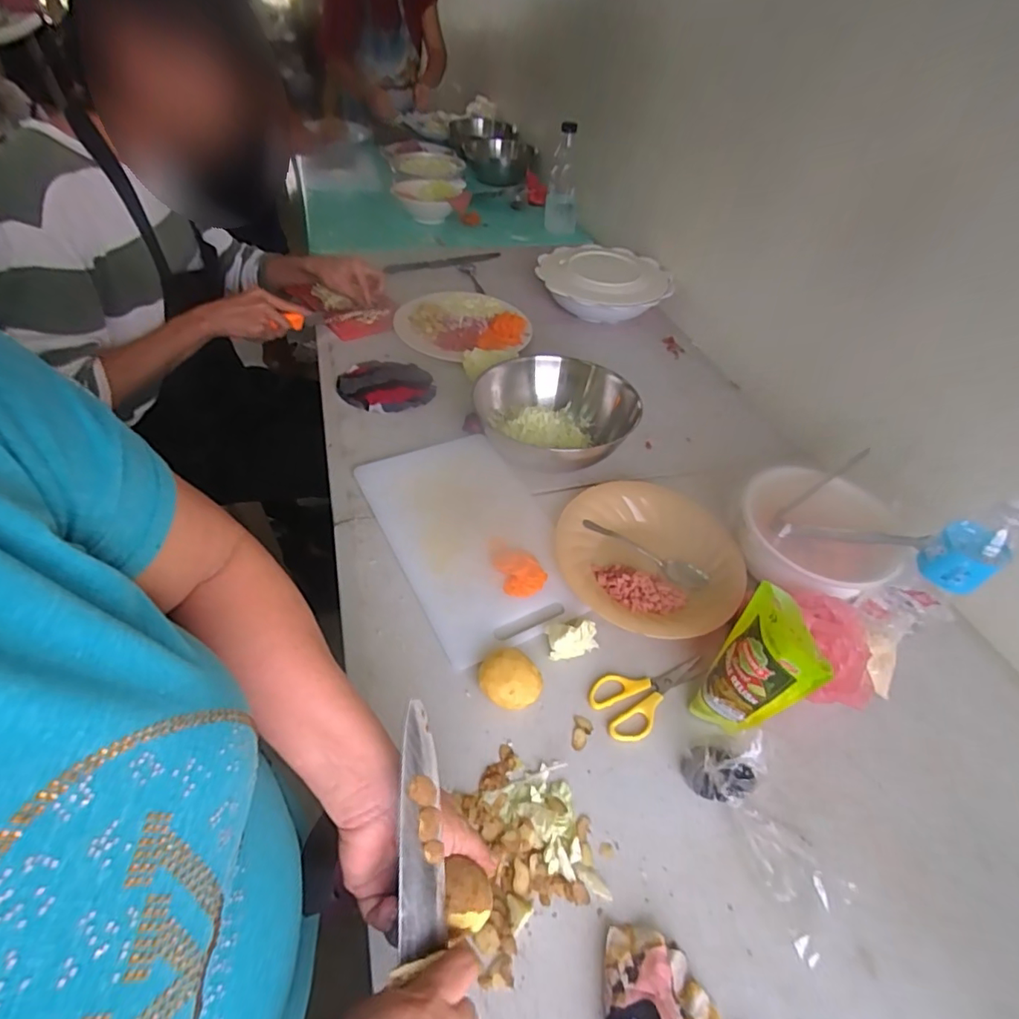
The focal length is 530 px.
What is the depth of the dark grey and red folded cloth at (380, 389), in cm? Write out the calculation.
Opposite edges: (336, 384), (435, 389)
True size across the view ≈ 16.9 cm
Apparent size = √((435 − 336)² + (389 − 384)²) = 99 px
Depth = focal length × true size ÷ apparent size = 530 × 16.9 ÷ 99 = 90.5 cm
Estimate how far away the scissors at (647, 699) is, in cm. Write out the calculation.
Opposite edges: (588, 690), (707, 666)
True size across the view ≈ 13.0 cm
Apparent size = √((707 − 588)² + (690 − 666)²) = 121 px
Depth = focal length × true size ÷ apparent size = 530 × 13.0 ÷ 121 = 56.9 cm
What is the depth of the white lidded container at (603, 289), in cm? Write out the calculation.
Opposite edges: (534, 269), (672, 290)
True size across the view ≈ 30.4 cm
Apparent size = √((672 − 534)² + (290 − 269)²) = 140 px
Depth = focal length × true size ÷ apparent size = 530 × 30.4 ÷ 140 = 115.1 cm
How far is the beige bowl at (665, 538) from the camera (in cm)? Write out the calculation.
Opposite edges: (556, 560), (744, 561)
True size across the view ≈ 23.5 cm
Apparent size = √((744 − 556)² + (561 − 560)²) = 188 px
Depth = focal length × true size ÷ apparent size = 530 × 23.5 ÷ 188 = 66.2 cm
